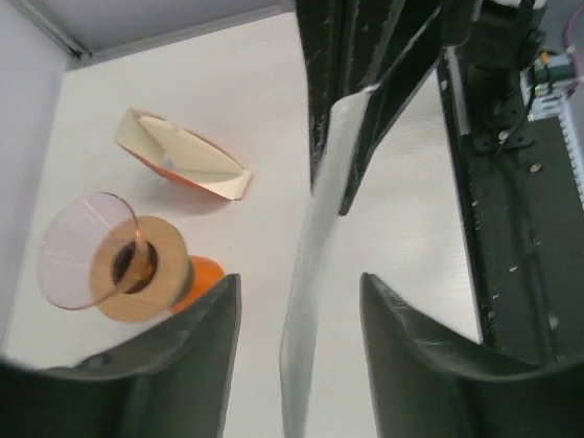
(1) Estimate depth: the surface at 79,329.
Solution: 61.5cm.
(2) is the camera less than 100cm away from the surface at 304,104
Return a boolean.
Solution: True
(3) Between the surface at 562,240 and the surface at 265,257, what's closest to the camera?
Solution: The surface at 562,240.
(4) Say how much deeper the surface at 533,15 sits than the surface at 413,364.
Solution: 32.1cm.
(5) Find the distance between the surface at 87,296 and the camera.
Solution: 41.7cm.
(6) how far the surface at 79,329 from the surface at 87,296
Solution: 24.3cm.
